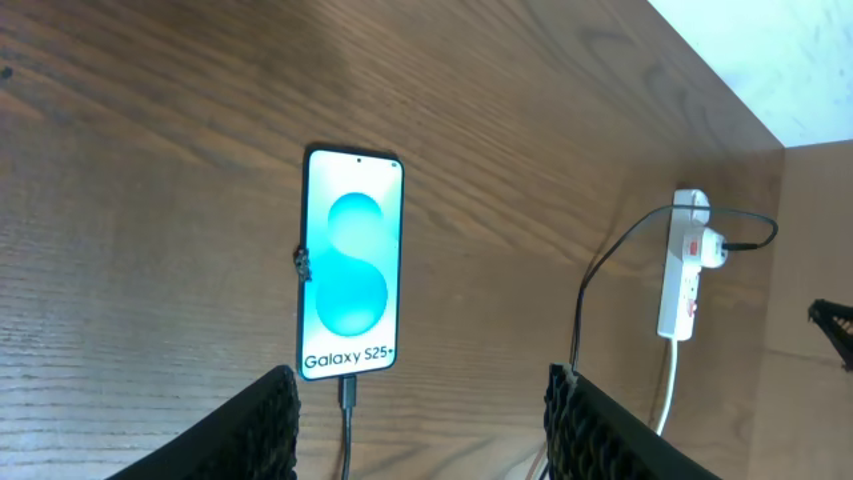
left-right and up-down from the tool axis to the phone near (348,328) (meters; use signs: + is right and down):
[-0.06, 0.12]
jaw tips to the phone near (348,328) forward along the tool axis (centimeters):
18
